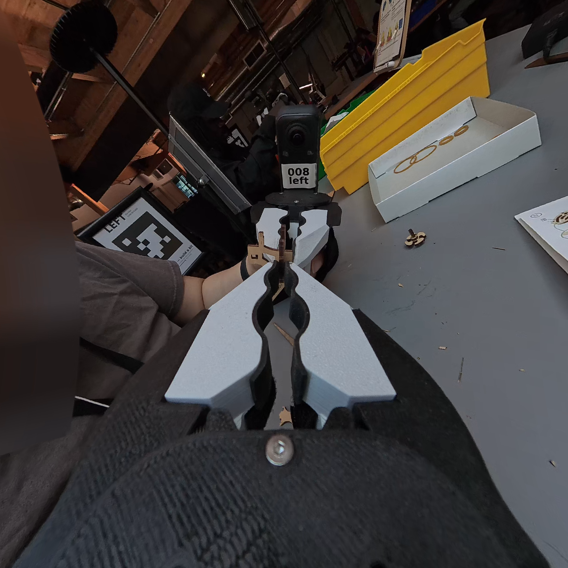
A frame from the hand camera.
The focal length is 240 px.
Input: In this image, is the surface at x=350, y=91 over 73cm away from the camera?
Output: yes
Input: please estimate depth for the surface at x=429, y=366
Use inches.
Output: 7.0in
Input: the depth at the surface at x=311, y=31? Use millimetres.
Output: 4710mm
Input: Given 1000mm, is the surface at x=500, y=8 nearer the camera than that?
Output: no
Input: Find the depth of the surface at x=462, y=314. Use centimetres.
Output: 18.7cm
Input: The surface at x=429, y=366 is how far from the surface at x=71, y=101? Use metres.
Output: 6.236m
